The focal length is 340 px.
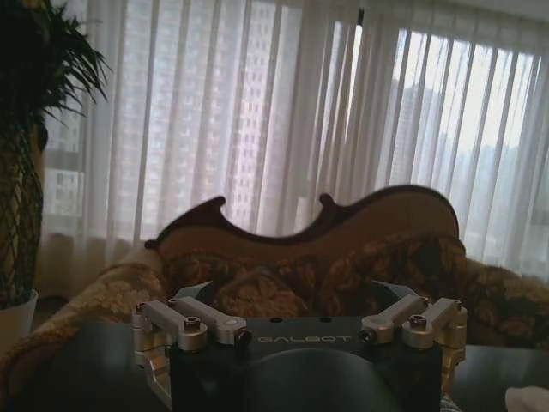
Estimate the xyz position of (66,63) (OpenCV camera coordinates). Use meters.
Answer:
(-0.988, -0.687, 1.585)

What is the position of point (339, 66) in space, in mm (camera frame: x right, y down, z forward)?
(435, -979, 2310)

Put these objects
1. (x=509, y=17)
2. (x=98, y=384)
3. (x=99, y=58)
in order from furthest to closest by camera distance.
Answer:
(x=509, y=17)
(x=99, y=58)
(x=98, y=384)

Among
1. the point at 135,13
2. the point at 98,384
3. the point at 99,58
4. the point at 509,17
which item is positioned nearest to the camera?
the point at 98,384

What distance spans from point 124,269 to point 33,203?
64.5 cm

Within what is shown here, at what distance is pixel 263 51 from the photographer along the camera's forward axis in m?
2.215

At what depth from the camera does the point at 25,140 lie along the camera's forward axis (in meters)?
1.477

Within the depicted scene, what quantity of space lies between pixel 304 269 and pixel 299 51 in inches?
58.68

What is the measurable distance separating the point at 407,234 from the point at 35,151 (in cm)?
181.8

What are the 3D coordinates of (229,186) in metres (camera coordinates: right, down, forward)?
(-0.312, -0.154, 2.288)

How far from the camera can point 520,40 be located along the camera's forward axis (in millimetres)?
2467

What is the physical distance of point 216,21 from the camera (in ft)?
7.058

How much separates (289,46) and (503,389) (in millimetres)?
2230

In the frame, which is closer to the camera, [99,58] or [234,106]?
[99,58]

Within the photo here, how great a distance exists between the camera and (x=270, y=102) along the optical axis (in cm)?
226.1

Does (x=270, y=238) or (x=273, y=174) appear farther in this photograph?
(x=273, y=174)

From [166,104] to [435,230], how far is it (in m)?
1.751

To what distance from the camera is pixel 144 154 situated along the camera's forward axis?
86.07 inches

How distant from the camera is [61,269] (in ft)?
7.326

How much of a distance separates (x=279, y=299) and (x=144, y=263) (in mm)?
585

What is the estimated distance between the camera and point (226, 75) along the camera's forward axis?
7.215ft

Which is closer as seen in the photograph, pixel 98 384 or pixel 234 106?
pixel 98 384

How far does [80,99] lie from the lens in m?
2.085
